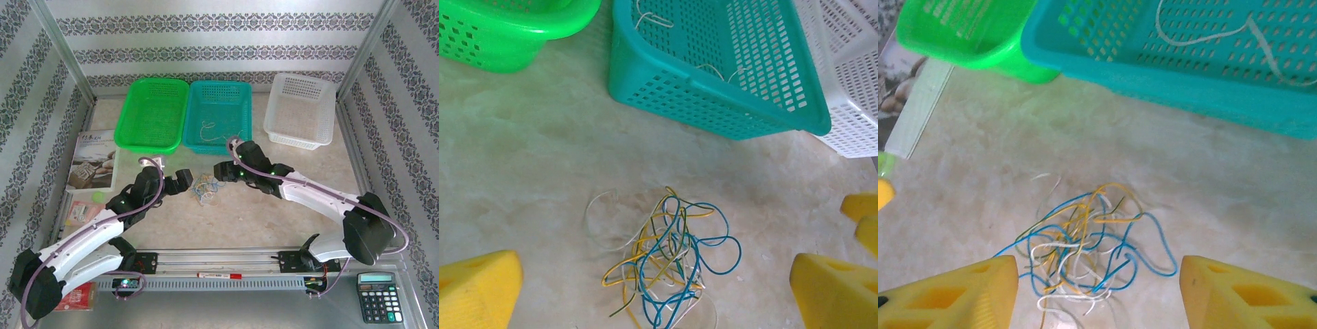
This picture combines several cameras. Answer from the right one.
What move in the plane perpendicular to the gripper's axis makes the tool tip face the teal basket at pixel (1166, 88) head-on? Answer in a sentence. The offset is 3.8 cm right and 4.7 cm up.
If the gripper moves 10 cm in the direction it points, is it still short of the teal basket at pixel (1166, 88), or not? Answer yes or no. no
